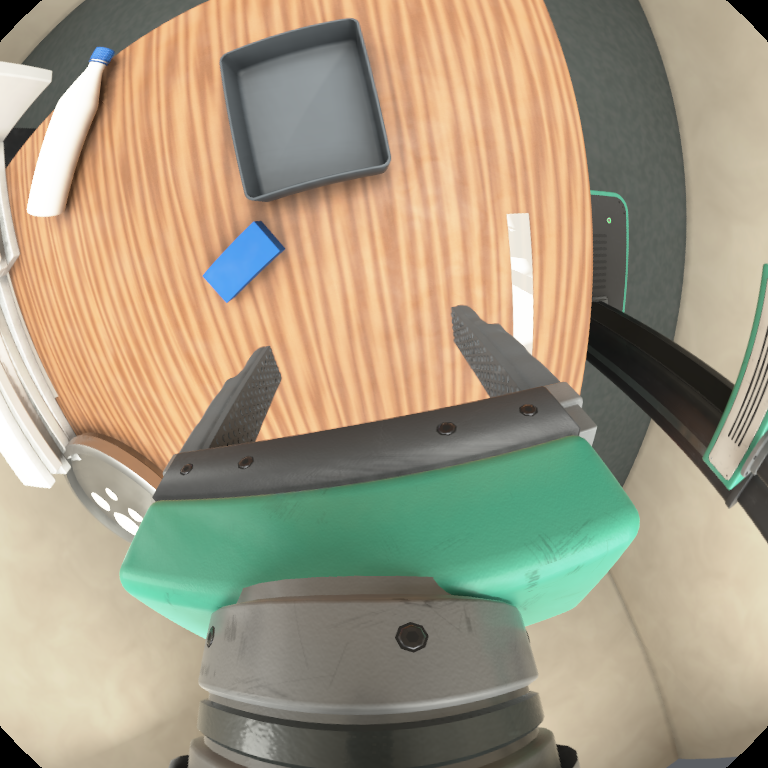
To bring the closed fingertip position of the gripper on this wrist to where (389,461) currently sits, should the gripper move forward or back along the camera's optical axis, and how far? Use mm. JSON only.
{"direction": "back", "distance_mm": 119}

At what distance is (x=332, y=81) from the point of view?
0.211 meters

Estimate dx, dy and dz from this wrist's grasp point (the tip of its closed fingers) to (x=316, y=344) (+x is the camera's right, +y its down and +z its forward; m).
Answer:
(-0.069, -0.023, 0.185)

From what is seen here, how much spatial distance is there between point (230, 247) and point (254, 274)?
0.041 meters

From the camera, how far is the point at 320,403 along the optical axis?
41.2cm

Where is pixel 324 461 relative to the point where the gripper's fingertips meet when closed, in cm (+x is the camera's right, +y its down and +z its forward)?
(0.0, 4.2, -11.6)

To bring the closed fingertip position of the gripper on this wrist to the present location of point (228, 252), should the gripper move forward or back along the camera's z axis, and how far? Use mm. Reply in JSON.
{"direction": "forward", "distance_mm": 96}

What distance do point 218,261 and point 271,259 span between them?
0.199ft

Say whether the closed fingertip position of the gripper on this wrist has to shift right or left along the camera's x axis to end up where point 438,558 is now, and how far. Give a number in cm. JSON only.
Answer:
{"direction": "right", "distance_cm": 2.2}

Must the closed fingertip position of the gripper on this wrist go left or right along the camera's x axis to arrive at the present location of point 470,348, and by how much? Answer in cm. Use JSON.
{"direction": "right", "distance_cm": 5.6}

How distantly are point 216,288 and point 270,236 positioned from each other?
83 mm

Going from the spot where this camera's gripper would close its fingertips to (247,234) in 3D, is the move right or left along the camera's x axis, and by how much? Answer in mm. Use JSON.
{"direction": "left", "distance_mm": 128}

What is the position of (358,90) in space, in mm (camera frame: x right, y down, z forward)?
(-27, -305, 219)

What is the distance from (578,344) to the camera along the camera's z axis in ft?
1.276

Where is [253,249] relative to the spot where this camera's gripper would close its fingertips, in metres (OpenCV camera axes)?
(-0.122, -0.115, 0.098)

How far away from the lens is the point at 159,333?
0.341 m

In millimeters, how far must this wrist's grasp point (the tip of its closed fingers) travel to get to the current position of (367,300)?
177

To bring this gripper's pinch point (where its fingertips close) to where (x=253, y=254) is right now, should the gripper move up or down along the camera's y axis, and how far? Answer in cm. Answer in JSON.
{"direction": "up", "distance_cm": 11.0}

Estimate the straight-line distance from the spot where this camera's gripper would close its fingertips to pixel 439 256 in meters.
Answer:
0.198

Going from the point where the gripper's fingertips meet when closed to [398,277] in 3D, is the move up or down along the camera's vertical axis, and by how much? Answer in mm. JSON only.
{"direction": "up", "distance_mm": 95}
